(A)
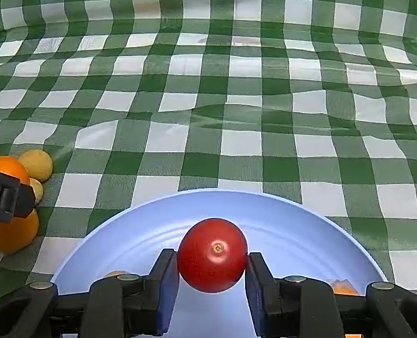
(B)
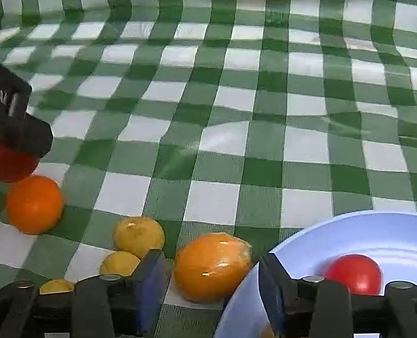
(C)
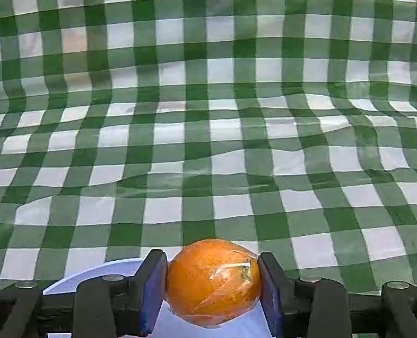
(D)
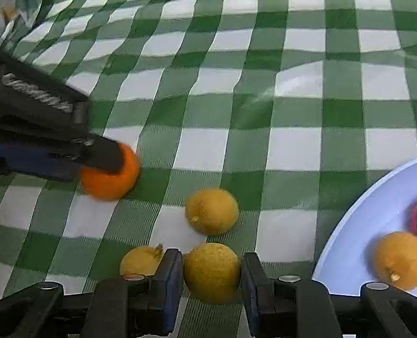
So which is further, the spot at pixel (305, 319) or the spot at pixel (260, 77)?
The spot at pixel (260, 77) is the more distant one.
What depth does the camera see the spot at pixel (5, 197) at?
The depth is 26.0 centimeters.
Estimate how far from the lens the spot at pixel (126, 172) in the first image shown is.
The spot at pixel (126, 172) in the first image shown sits about 30.1 centimeters away.
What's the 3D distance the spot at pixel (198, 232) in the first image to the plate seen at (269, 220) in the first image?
It comes to 12.0 centimeters.
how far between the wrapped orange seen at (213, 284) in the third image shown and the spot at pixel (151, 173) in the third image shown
They're about 27.8 centimeters apart.
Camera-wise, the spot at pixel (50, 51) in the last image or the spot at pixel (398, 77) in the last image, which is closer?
Pretty sure it's the spot at pixel (398, 77) in the last image.
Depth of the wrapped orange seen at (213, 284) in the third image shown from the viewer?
The depth is 12.1 centimeters.
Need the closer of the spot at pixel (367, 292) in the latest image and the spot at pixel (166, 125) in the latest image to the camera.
The spot at pixel (367, 292) in the latest image, by the look of it.
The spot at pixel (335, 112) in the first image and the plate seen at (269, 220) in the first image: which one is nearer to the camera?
Going with the plate seen at (269, 220) in the first image.
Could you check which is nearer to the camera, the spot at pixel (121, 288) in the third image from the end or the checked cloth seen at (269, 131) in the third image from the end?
It looks like the spot at pixel (121, 288) in the third image from the end is nearer.
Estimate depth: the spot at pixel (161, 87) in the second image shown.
34.0 centimeters, roughly.
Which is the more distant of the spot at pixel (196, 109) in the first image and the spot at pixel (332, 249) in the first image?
It's the spot at pixel (196, 109) in the first image.
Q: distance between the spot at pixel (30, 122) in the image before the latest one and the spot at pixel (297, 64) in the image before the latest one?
I'd say 35.0 centimeters.
